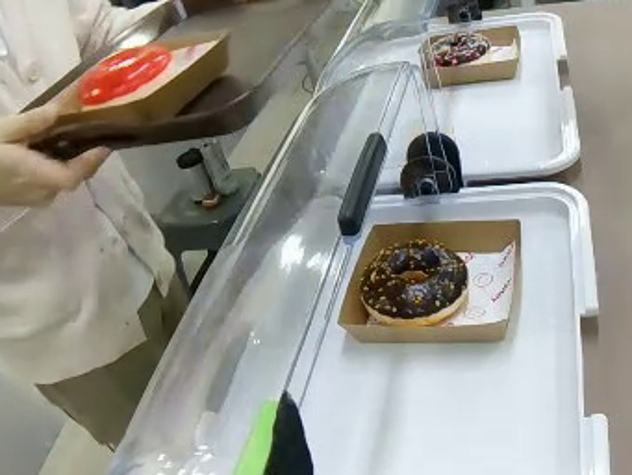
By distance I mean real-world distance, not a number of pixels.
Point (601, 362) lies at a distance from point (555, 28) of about 60.8 centimetres.
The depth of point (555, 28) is 90.9 centimetres.
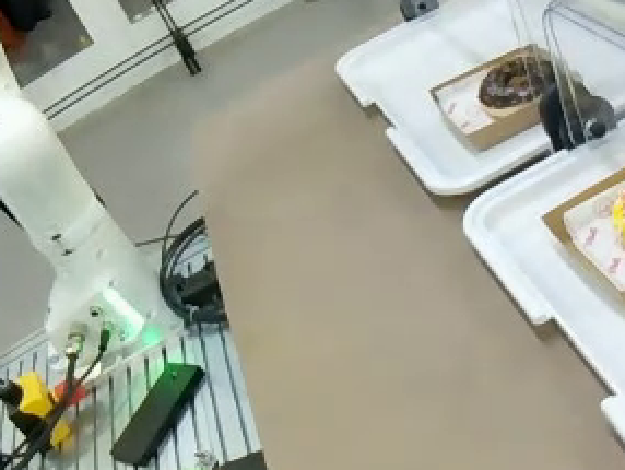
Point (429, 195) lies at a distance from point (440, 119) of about 13.8 centimetres.
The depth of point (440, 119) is 90.7 centimetres.
